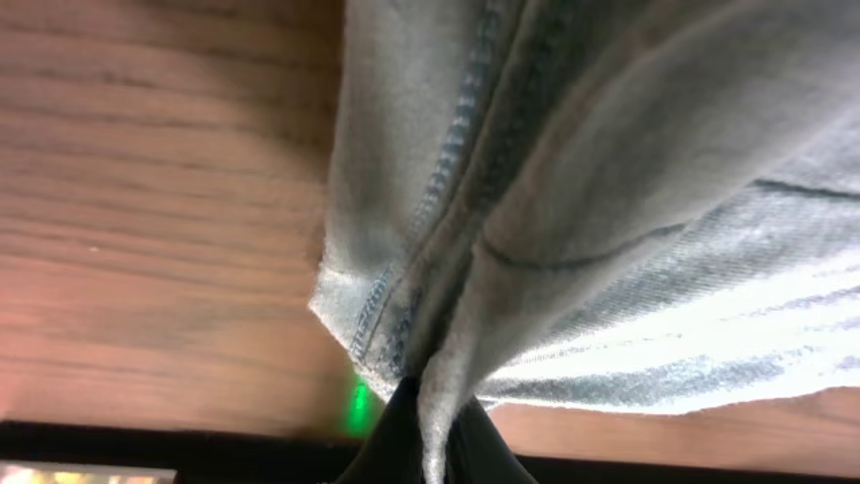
Query: Is the cloth at column 593, row 257 found on the right side of the jaws from the camera's view?
Result: yes
Query: Please tell me if, in the camera image, the end effector must shift up or down to be aimed at the cloth at column 593, row 257. Reply in plain English.
Result: I'd say up.
